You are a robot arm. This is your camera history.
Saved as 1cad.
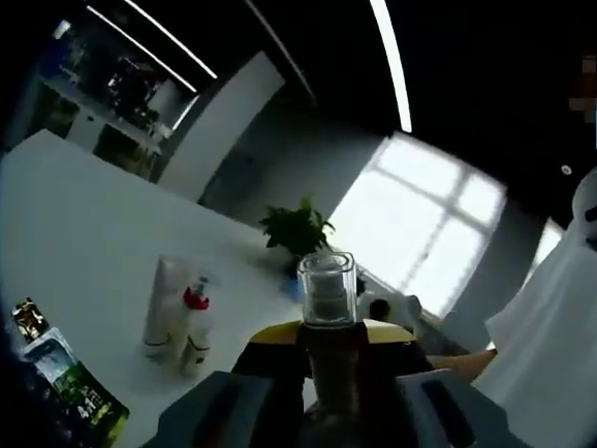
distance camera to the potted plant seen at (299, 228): 1.1 m
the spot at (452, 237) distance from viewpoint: 1.9 m
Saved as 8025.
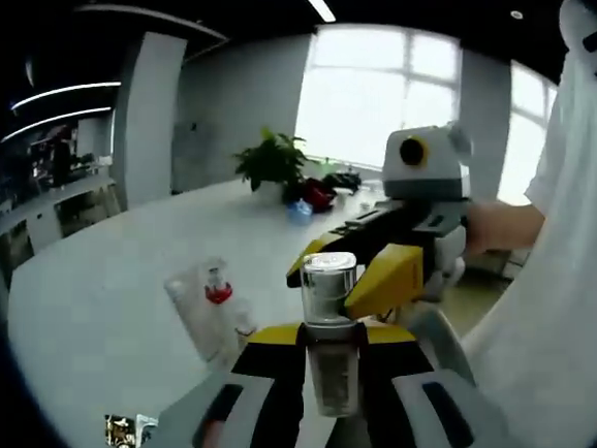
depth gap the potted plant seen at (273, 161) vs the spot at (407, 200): 0.8 m
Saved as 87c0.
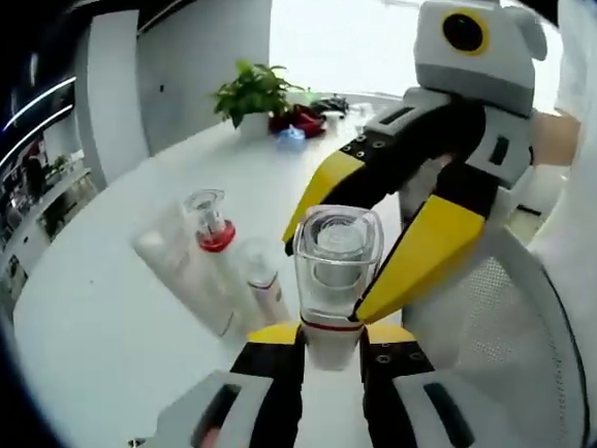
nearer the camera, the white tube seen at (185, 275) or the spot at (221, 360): the white tube seen at (185, 275)
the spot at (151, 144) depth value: 2.7 m
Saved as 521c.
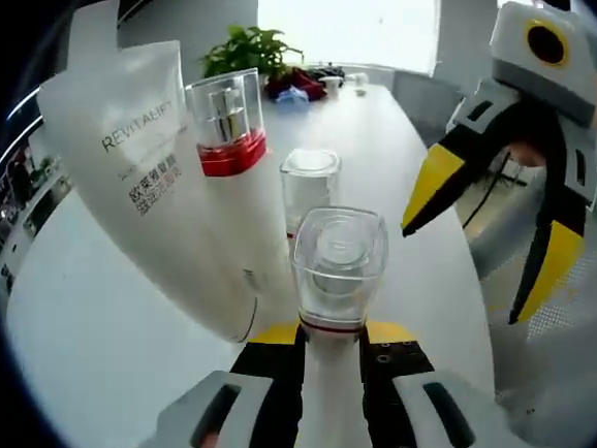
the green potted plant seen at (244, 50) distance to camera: 0.6 m
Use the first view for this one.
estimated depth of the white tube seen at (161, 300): 0.2 m
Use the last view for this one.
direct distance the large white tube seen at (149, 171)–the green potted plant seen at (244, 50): 0.9 m
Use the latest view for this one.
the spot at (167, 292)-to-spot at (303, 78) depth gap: 0.7 m
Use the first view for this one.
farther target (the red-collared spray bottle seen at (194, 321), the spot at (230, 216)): the spot at (230, 216)
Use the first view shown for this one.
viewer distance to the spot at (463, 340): 1.5 m
